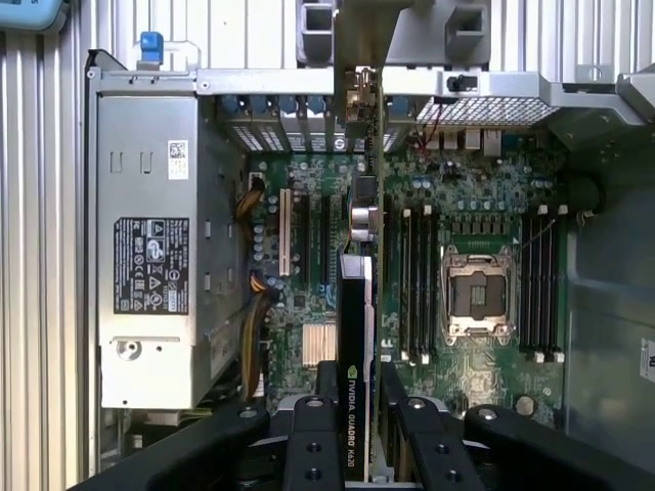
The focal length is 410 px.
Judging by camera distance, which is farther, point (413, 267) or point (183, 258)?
point (413, 267)

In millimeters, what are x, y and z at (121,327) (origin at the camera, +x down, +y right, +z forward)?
(52, -138, 268)

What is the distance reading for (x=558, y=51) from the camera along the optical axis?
1.398ft

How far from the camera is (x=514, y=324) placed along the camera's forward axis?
0.410 meters

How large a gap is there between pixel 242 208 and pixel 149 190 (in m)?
0.090

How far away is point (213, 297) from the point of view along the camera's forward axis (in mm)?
307

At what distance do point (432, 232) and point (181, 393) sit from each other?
270 mm

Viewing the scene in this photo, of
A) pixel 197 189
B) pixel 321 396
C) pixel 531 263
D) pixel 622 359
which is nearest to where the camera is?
pixel 321 396

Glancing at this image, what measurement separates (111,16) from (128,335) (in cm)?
35.4

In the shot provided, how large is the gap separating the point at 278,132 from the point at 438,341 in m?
0.257

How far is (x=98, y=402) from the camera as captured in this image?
0.895ft

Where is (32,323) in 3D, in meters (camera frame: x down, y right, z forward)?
(0.079, -0.317, 0.429)

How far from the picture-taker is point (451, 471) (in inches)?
3.17

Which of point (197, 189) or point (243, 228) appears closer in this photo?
point (197, 189)

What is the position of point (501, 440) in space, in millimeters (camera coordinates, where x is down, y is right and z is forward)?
(47, 43, 99)

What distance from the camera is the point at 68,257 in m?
0.425

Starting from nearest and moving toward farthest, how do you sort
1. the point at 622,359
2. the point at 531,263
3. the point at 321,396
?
the point at 321,396 → the point at 622,359 → the point at 531,263

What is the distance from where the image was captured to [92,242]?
26.6 centimetres

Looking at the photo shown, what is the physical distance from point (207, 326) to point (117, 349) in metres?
0.060

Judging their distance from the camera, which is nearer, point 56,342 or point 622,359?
point 622,359

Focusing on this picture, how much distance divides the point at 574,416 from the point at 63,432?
20.91 inches

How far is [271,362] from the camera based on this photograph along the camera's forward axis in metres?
0.415

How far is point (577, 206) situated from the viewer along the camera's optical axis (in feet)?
1.288
